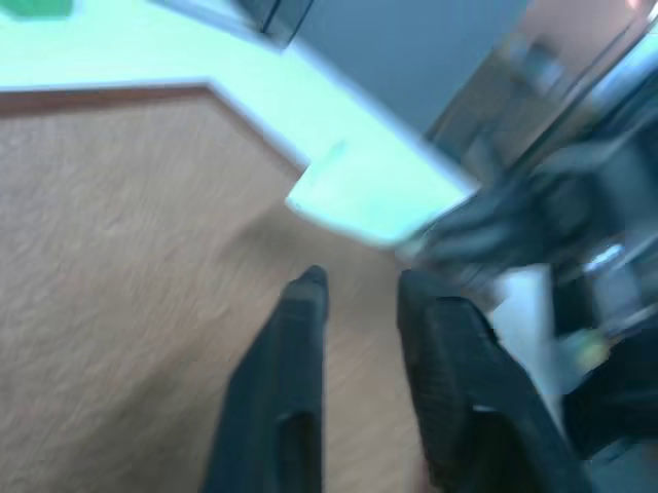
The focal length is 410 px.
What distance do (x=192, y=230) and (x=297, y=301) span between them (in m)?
0.151

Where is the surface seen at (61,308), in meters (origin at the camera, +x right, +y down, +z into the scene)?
(-0.099, 0.023, 0.147)

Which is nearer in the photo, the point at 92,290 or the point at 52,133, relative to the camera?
the point at 92,290

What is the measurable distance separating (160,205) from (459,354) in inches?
7.41

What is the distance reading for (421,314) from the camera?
0.075 m

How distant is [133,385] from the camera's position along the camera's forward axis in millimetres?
143

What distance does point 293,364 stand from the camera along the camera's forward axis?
0.212ft

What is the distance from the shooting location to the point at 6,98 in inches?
8.01

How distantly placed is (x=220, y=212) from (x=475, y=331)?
19.2 centimetres

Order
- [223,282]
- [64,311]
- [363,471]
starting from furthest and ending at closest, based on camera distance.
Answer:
[223,282] > [363,471] > [64,311]

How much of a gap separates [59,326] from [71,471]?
0.050 meters

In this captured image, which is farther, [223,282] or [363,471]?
[223,282]

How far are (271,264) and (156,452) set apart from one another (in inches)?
4.62

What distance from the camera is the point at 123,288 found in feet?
0.550

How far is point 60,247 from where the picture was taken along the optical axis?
0.164 metres

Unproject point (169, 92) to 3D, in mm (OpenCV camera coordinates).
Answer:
(-120, -115, 300)

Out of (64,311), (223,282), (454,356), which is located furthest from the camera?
(223,282)

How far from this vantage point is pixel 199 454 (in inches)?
5.55

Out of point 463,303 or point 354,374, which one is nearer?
point 463,303

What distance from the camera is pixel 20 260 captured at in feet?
0.493

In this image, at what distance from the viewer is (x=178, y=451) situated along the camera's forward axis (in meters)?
0.137

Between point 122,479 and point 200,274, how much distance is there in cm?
9.4

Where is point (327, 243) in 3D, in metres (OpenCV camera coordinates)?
(-0.002, -0.002, 0.279)
